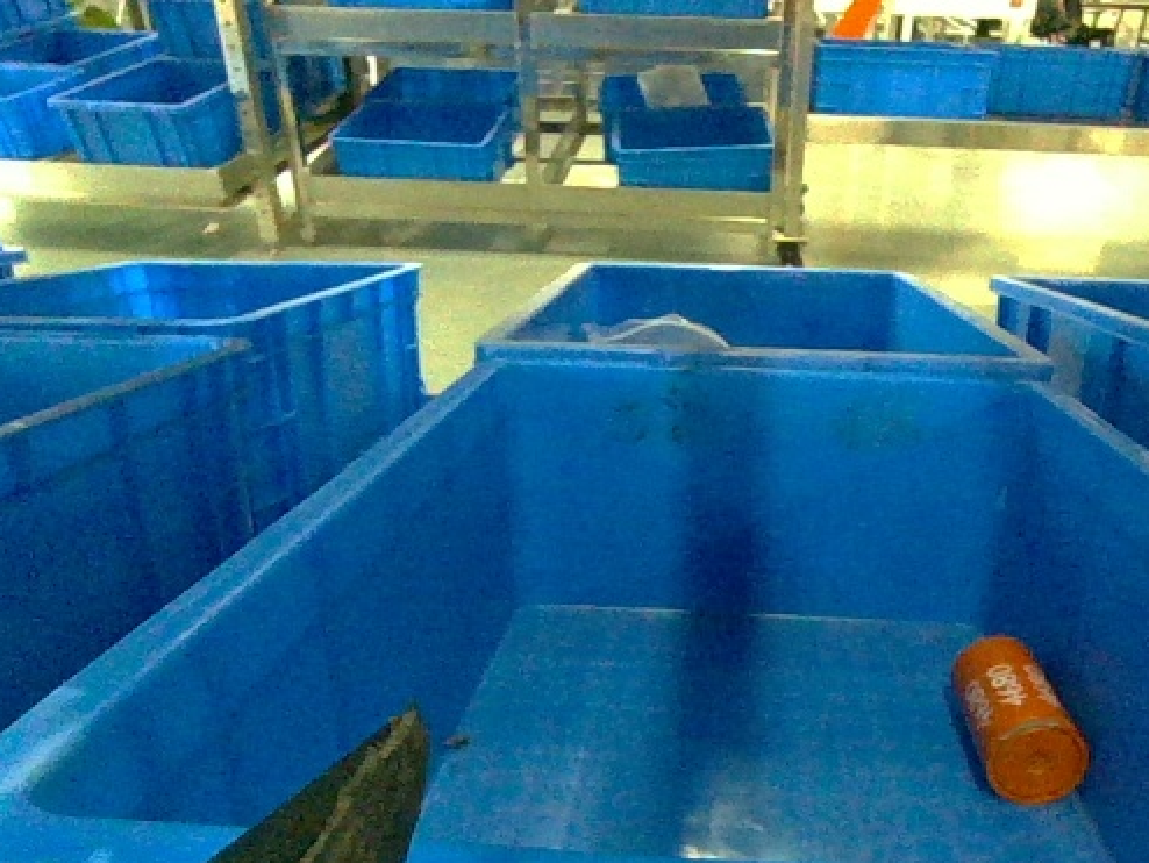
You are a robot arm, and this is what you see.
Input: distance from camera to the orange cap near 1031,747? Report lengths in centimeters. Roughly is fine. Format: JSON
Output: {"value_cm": 41}
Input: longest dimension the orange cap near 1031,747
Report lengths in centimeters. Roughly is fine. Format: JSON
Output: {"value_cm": 8}
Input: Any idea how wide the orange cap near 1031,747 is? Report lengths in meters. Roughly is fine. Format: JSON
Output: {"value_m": 0.04}
